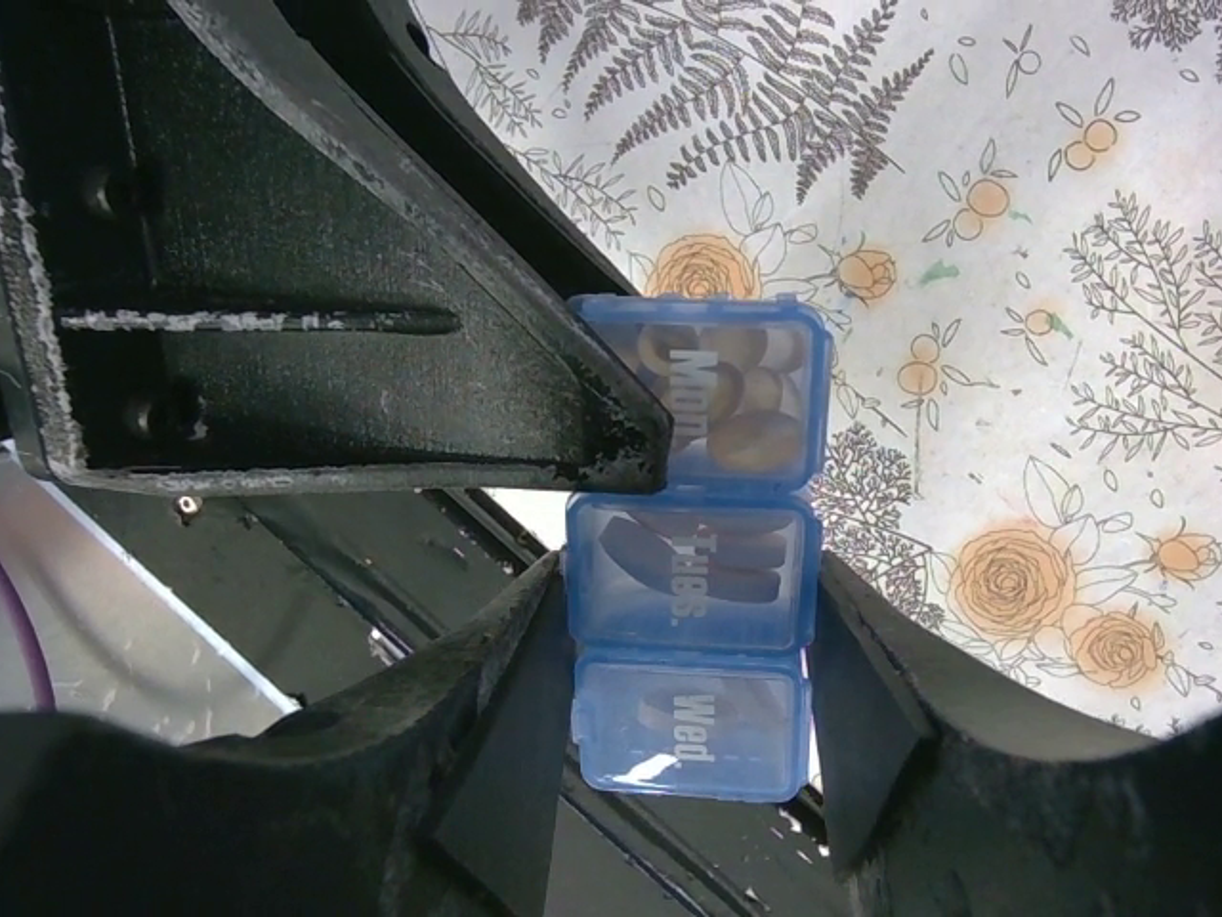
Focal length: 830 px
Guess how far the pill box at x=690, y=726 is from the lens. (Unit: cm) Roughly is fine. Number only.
13
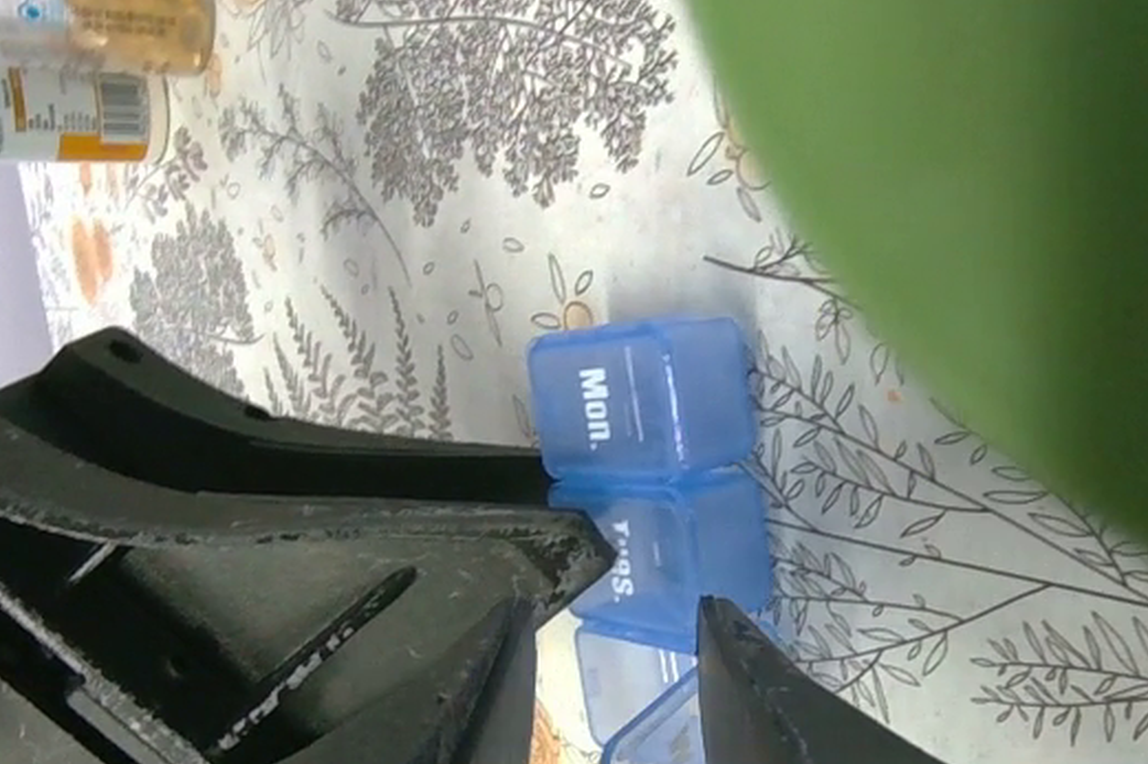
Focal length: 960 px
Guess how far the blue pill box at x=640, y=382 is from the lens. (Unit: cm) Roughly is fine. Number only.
17
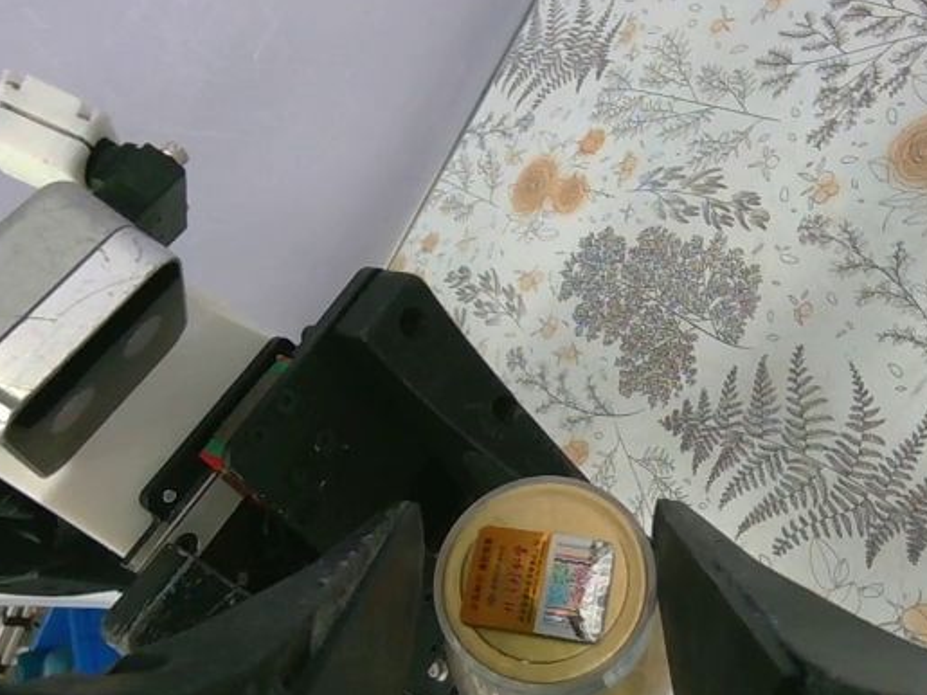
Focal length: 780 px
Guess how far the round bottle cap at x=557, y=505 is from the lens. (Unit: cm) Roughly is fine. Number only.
14
